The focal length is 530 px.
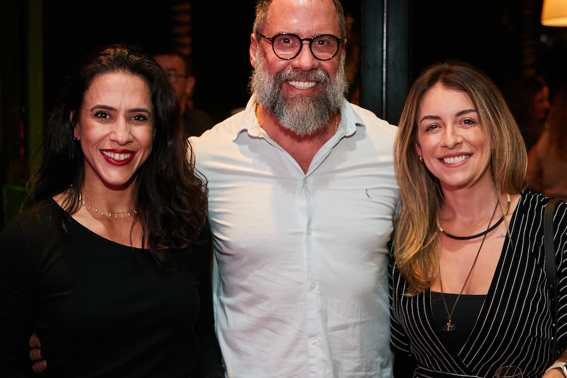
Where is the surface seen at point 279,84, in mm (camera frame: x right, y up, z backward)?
(-15, 416, -2106)

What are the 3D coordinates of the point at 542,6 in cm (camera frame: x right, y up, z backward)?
(151, 106, -307)

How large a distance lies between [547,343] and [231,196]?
3.98 feet

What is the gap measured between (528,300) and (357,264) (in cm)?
58

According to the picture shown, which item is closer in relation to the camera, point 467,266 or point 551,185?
point 467,266

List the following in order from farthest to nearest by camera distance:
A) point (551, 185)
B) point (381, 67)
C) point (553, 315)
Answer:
point (551, 185) > point (381, 67) > point (553, 315)

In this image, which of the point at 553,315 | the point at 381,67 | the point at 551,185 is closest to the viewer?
the point at 553,315

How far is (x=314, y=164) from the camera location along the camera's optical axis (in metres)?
2.04

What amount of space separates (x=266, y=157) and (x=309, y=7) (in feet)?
1.97

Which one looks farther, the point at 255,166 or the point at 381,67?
the point at 381,67

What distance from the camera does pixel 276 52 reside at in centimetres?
207

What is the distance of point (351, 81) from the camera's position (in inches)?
108

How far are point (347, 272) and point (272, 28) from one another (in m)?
0.99

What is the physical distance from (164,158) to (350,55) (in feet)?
4.12

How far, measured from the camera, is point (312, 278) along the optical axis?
193 cm

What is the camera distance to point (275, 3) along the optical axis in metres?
2.08

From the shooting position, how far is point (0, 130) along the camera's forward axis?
3.41 m

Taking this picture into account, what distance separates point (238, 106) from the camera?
291cm

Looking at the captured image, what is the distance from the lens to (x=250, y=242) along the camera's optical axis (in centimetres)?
195

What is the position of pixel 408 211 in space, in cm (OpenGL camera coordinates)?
(48, -9, -205)

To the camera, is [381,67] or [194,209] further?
[381,67]

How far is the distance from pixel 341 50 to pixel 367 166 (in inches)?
19.3

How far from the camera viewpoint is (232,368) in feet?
6.52
